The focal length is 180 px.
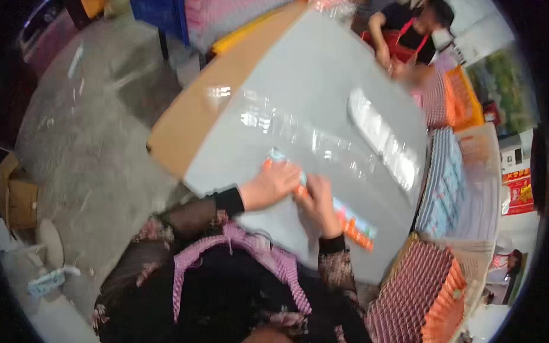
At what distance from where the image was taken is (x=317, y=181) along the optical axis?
1.479 feet

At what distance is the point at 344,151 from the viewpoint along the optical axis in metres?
0.541

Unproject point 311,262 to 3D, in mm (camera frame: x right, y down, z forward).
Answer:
(111, 271, 488)

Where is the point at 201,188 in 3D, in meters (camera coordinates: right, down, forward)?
(-0.166, 0.040, 0.392)

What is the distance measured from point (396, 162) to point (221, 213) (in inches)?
25.81

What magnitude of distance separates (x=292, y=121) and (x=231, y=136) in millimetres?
177

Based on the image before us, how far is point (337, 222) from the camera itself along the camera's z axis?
42.2 centimetres

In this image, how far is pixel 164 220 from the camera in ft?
0.984

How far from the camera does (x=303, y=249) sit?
487 millimetres

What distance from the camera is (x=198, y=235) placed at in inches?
13.23

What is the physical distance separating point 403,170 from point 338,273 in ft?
1.658

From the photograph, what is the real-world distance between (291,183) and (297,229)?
6.01 inches

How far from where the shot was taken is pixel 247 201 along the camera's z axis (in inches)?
15.32

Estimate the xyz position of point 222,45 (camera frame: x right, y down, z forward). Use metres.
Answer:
(-0.169, -0.420, 0.483)

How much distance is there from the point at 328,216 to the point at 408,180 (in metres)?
0.451

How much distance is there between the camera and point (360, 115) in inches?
22.91

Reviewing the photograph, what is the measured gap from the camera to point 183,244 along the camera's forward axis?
31.8 centimetres
